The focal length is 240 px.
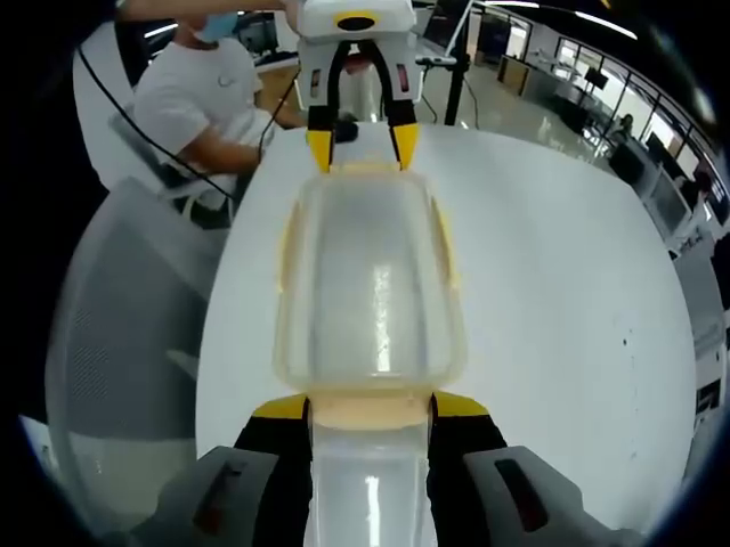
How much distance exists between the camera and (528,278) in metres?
0.260

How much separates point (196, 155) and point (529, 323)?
0.769 m

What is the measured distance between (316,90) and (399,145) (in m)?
0.086

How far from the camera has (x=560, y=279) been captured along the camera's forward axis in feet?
0.849

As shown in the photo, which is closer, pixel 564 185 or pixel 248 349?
pixel 248 349

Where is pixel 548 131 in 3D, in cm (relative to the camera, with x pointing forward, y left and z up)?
(209.9, -242.0, 202.4)

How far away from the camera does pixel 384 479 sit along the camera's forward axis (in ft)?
0.551

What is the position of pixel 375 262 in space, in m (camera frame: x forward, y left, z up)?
(0.210, -0.006, 0.016)

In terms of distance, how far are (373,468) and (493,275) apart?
24.9 cm

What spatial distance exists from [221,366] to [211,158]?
0.549 meters

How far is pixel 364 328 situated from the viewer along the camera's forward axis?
187mm

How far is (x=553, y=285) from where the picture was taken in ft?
0.837

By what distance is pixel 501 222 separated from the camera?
0.302 m

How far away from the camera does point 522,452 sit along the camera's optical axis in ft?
0.160

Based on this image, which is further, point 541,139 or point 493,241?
point 541,139

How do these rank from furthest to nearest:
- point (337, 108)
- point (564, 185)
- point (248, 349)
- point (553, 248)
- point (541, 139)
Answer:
1. point (541, 139)
2. point (564, 185)
3. point (553, 248)
4. point (248, 349)
5. point (337, 108)

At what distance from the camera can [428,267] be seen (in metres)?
0.211
